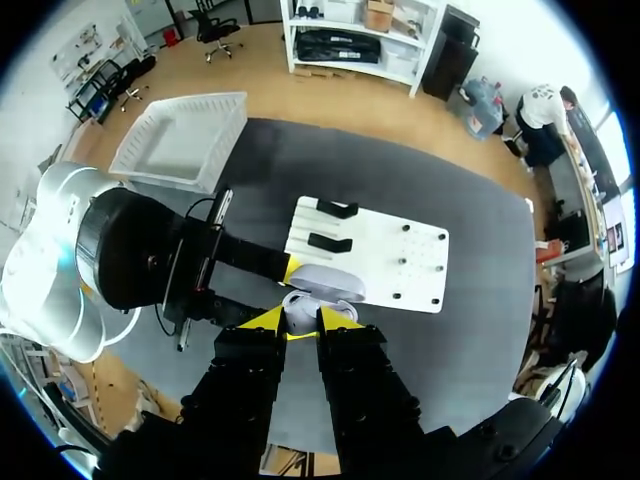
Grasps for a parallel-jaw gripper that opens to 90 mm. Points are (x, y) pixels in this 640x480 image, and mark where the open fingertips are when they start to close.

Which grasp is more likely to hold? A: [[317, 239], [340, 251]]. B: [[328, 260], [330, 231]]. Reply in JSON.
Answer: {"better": "B", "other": "too_narrow"}

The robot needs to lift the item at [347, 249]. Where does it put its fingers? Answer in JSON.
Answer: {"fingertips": [[326, 258], [331, 233]]}

